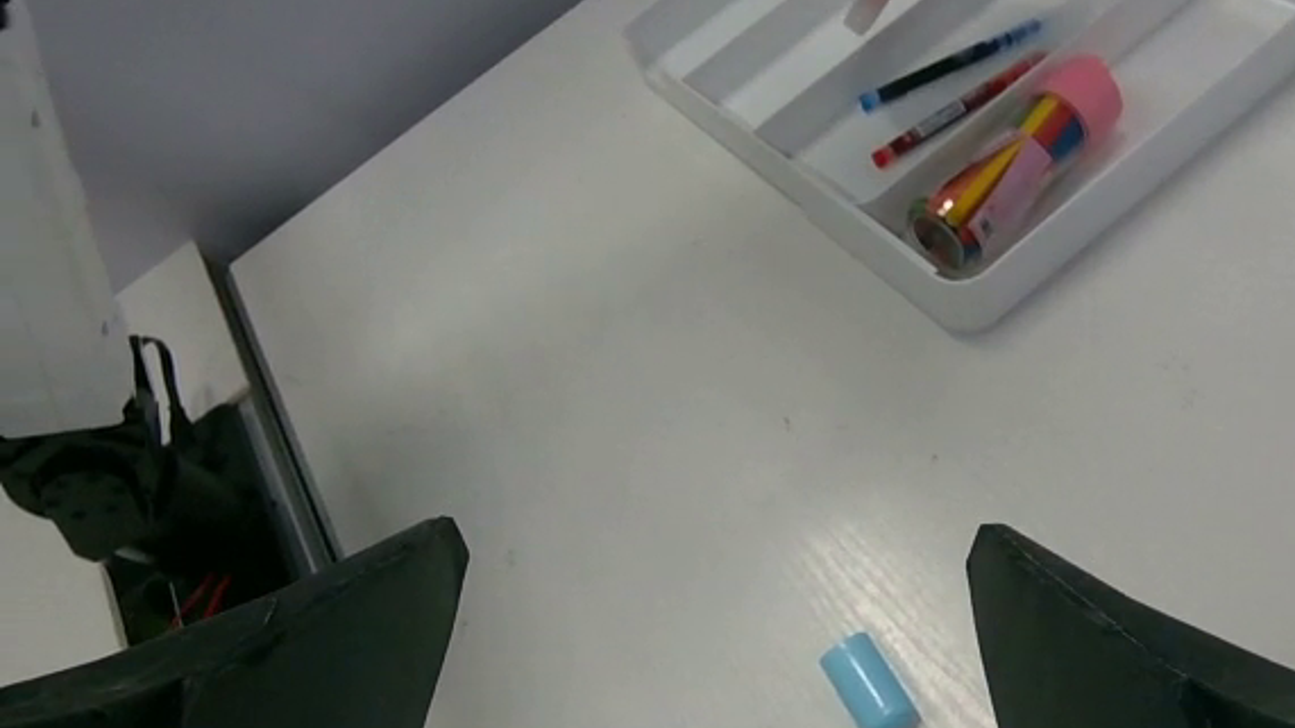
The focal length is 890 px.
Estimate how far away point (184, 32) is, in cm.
60.7
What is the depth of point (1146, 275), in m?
0.426
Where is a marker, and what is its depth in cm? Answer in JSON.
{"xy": [989, 89], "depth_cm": 50.3}
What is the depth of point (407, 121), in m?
0.729
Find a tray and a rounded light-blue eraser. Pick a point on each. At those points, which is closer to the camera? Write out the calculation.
Tray: at (1207, 3), depth ≈ 49.1 cm
Rounded light-blue eraser: at (885, 713), depth ≈ 35.4 cm
Compare the depths: 35.4 < 49.1
Answer: rounded light-blue eraser
